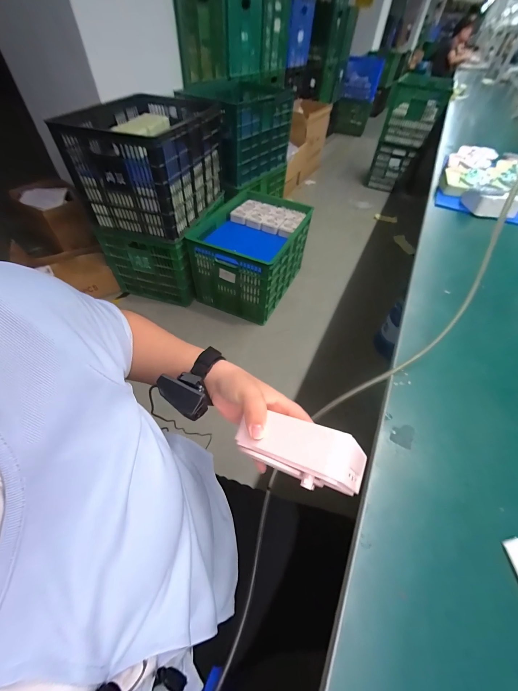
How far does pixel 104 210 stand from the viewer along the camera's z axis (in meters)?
1.186

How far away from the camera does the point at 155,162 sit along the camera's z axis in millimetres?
975

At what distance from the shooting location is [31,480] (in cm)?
16.9

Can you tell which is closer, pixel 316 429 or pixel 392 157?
pixel 316 429

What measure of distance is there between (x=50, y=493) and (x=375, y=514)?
12.78 inches

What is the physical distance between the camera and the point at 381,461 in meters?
0.352

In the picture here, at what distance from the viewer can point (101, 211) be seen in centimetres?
119.2

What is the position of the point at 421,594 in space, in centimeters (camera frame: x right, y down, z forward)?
(16.3, 25.0, 26.8)

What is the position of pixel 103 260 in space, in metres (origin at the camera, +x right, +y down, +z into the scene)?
(-0.827, -0.453, 1.425)

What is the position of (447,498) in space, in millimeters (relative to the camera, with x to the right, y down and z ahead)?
(232, 188, 328)

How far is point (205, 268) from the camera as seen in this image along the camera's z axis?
134.3cm

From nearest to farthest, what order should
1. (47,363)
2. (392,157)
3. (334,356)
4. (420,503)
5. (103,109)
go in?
(47,363), (420,503), (103,109), (334,356), (392,157)

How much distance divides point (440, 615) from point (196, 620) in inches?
9.38

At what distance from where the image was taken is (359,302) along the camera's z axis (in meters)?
1.634

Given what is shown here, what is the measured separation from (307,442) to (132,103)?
170.4 cm

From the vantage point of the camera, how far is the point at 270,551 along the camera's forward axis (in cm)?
45.0

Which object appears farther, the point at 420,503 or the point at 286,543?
the point at 286,543

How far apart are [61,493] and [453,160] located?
4.466ft

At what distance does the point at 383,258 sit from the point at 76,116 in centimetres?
161.9

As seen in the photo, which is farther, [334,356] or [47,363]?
[334,356]

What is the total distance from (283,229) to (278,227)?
0.099ft

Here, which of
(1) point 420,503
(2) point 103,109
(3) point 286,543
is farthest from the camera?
(2) point 103,109

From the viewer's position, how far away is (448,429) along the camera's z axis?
15.18 inches
